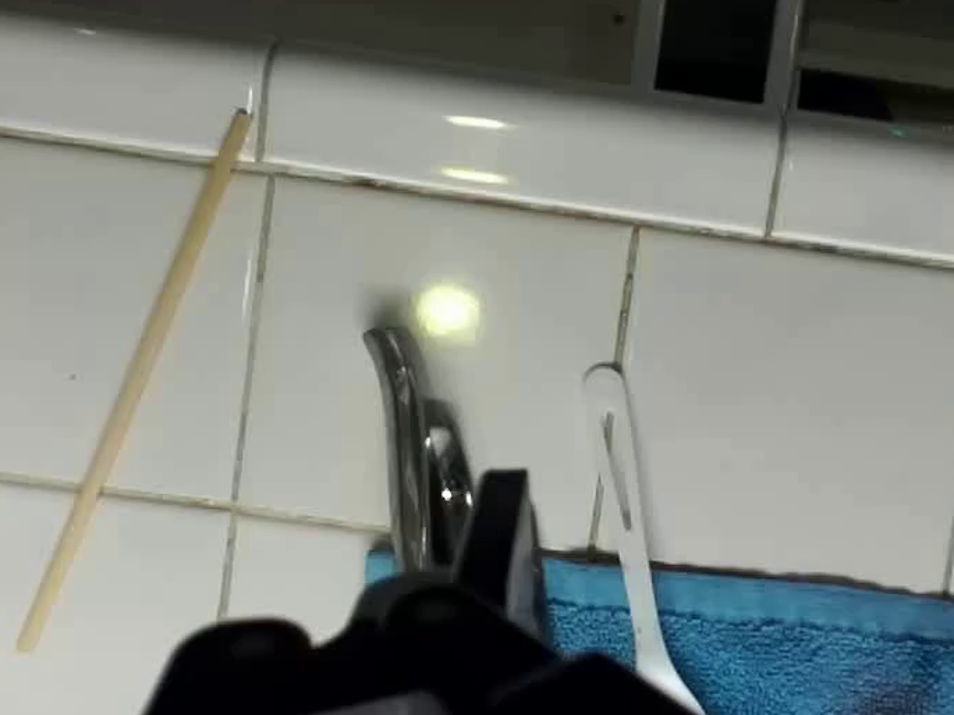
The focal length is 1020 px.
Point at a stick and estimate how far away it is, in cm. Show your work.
Pixel: (215, 181)
Opposite edges: (25, 651), (245, 111)
Apparent span = sqrt((245 - 25)^2 + (651 - 111)^2) = 583 px
Actual span: about 17.9 cm
Depth = focal length * actual span / apparent span = 1020 * 17.9 / 583 = 31.3 cm
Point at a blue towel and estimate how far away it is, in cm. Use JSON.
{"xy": [804, 654], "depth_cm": 31.4}
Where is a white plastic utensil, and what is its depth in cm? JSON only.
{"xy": [605, 387], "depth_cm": 31.0}
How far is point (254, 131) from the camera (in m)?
0.305
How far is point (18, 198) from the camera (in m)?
0.307
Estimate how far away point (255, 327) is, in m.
0.309
